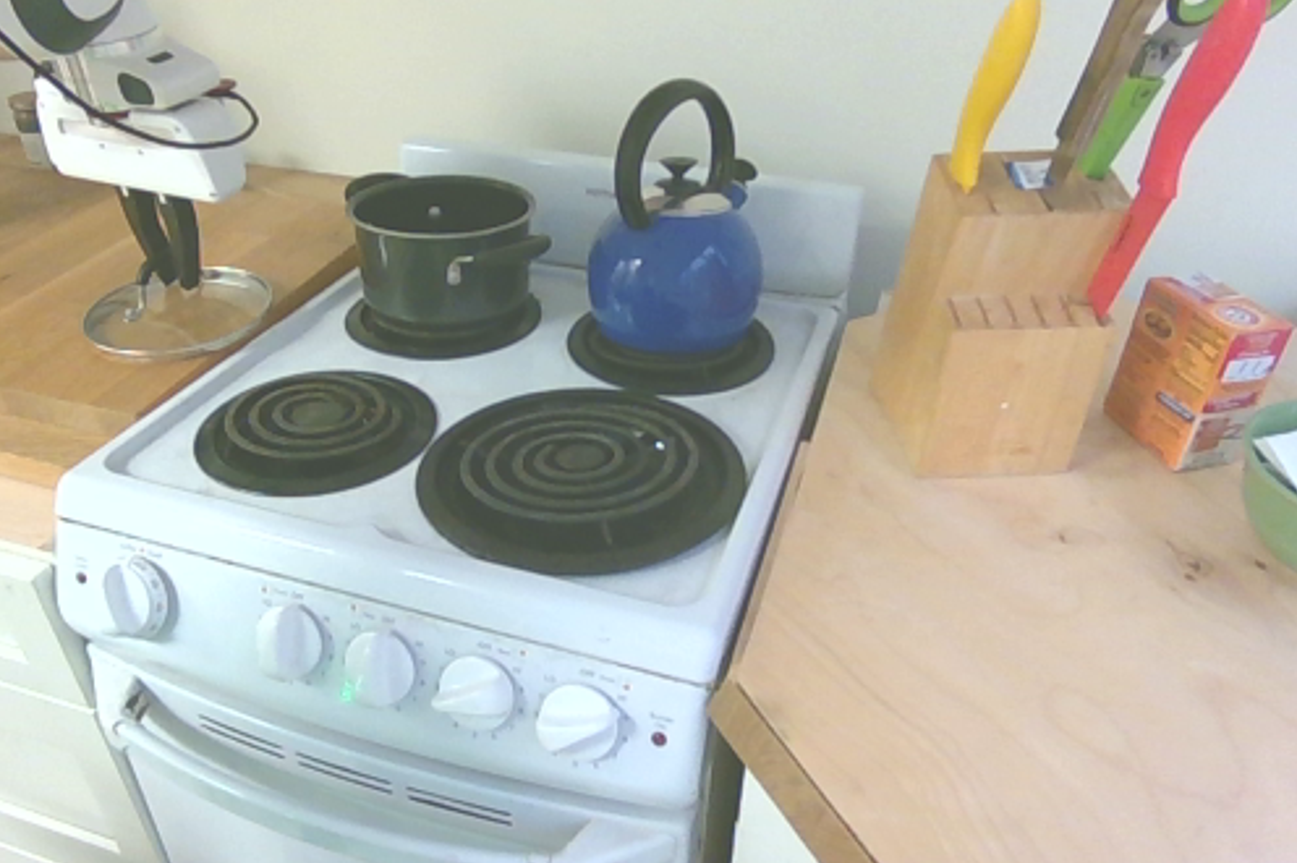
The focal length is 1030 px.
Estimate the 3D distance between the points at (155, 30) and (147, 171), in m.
0.11
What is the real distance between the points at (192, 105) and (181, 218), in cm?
11.2
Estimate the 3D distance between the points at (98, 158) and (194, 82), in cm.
13.8
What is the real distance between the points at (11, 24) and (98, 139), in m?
0.18
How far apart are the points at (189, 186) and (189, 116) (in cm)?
6.1
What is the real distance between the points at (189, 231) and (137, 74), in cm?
15.0
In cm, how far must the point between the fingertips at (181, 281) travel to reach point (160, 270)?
1.9
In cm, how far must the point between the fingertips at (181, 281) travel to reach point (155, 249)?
3.4
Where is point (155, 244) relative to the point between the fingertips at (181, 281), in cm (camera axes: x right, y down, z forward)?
-1.6, -2.9, -1.8
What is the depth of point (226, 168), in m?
0.82
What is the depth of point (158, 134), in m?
0.81
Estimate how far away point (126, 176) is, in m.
0.86
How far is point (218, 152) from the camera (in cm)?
80.7
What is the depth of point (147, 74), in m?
0.77
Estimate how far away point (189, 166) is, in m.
0.81
